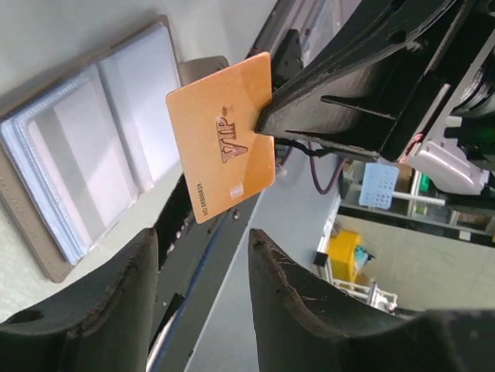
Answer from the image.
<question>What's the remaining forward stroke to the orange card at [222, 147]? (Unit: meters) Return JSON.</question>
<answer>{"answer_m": 0.06}</answer>
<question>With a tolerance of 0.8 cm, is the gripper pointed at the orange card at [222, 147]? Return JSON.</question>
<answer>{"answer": false}</answer>
